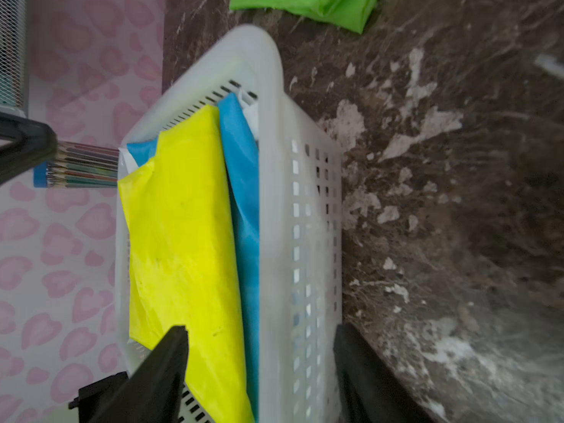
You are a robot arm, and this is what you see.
1. How much left-right adjustment before the fingers are lined up with the lime-yellow folded raincoat @ (182, 223)? Roughly is fine.
54 millimetres left
2. From the camera, how far is the lime-yellow folded raincoat @ (182, 223)? Roughly is fine.
182 millimetres
